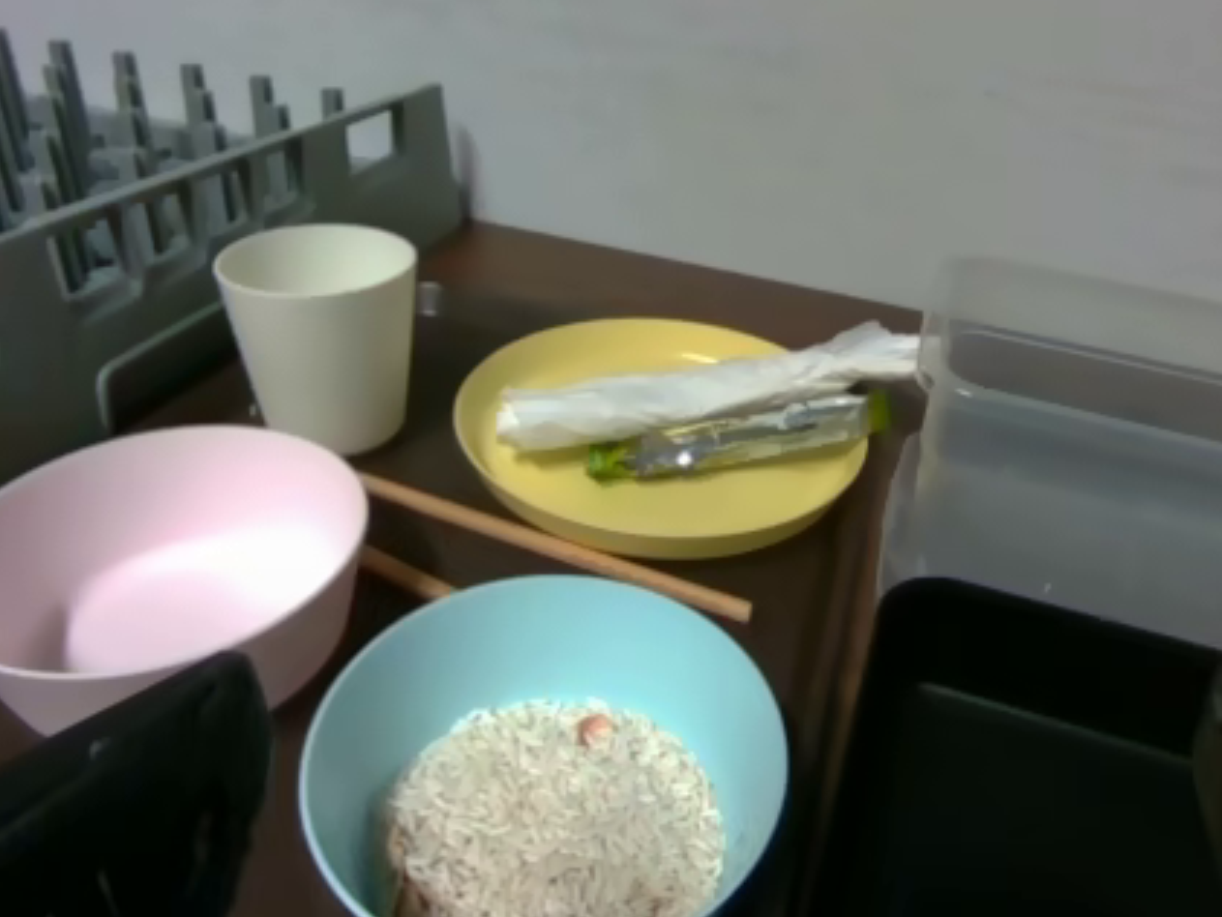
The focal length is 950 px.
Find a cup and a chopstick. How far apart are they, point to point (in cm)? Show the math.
Cup: pixel (312, 396), depth ≈ 38.5 cm
Chopstick: pixel (416, 500), depth ≈ 38.6 cm
Offset in the image plane ≈ 6.1 cm
Depth offset = 38.6 - 38.5 = 0.1 cm
Distance = √(offset in the image plane² + depth offset²) = √(6.1² + 0.1²) = 6.1 cm
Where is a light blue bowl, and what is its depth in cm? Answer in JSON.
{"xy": [564, 636], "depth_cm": 29.0}
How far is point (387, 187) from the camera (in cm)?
57.1
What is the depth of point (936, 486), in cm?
32.4
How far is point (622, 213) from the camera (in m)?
0.643
